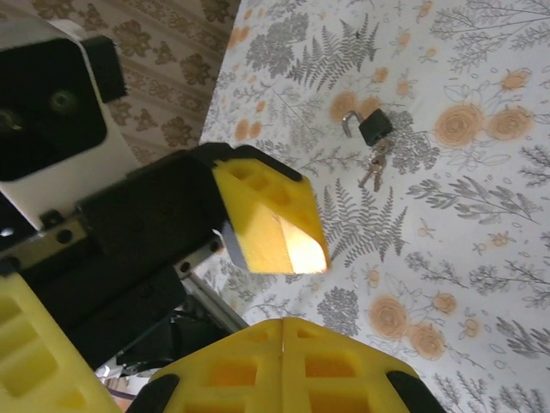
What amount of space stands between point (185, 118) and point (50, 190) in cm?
66.0

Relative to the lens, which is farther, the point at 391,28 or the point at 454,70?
the point at 391,28

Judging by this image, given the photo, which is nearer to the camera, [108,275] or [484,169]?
[108,275]

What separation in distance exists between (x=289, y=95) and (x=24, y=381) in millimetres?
476

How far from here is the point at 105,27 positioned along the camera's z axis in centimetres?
61.4

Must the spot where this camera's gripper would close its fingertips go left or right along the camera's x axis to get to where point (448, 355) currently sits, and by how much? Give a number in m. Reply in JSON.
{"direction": "right", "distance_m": 0.144}

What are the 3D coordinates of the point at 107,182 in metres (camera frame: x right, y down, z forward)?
(-0.073, -0.010, 0.143)

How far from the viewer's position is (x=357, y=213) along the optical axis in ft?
1.233

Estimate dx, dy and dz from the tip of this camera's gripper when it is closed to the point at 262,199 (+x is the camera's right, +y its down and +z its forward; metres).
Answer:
(-0.007, -0.038, 0.038)

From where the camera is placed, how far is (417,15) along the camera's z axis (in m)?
0.363

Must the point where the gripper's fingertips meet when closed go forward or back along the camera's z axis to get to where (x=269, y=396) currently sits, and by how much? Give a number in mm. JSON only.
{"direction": "back", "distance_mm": 37}

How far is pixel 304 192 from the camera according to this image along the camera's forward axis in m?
0.137

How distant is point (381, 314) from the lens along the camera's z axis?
0.333 m

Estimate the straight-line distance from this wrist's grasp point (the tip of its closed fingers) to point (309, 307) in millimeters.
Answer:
323

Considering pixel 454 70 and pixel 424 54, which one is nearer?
pixel 454 70

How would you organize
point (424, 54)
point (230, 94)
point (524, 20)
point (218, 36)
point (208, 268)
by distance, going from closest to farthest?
point (524, 20) → point (424, 54) → point (208, 268) → point (230, 94) → point (218, 36)

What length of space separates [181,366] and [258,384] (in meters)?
0.016

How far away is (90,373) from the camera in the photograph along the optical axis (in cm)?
8.3

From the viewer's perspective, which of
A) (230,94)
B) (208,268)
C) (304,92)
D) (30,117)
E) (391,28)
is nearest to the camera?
(30,117)

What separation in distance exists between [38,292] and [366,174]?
1.051 ft

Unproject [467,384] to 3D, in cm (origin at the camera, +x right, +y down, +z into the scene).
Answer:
(15.3, 14.4, 26.8)

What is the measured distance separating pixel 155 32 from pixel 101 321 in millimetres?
681

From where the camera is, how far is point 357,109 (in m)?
0.401

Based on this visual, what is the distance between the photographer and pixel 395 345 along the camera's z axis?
1.041 feet

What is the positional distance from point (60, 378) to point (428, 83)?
0.370 metres

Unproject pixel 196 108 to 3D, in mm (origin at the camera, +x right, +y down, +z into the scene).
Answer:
(-183, -219, 756)

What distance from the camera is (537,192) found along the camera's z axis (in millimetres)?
256
